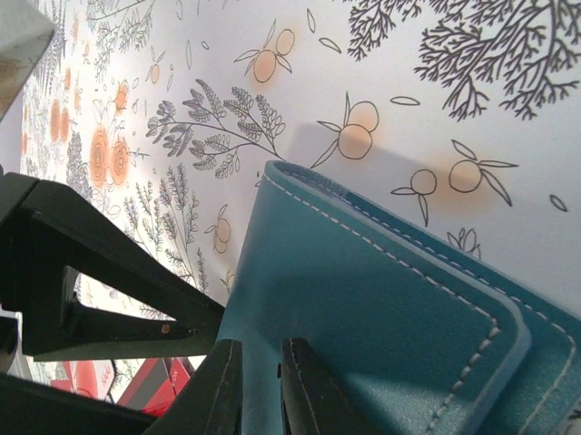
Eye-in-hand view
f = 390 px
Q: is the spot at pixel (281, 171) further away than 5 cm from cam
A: Yes.
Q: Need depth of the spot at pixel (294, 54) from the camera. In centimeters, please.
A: 11.8 cm from the camera.
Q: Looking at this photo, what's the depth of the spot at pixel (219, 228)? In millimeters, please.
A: Close to 149 mm.
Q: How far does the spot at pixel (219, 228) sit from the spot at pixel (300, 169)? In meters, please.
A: I get 0.051 m.
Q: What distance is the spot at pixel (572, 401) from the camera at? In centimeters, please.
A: Around 6.8 cm.
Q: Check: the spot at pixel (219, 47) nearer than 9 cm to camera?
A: No.
